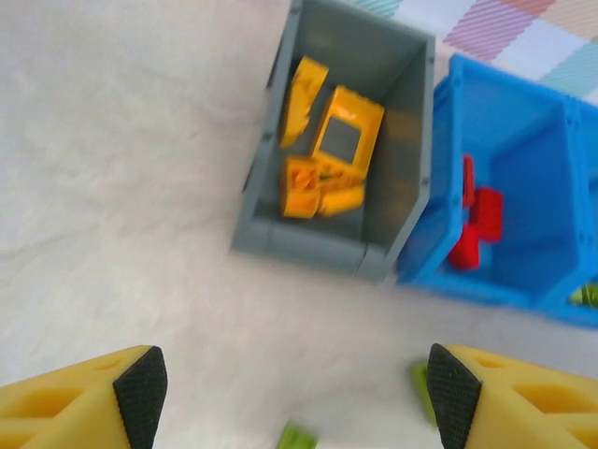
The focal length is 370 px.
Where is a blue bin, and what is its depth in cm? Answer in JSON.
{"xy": [518, 126], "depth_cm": 44.9}
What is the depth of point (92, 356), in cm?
31.8
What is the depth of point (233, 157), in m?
0.41
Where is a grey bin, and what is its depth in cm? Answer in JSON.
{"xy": [375, 55], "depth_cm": 39.9}
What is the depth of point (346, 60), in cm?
41.1
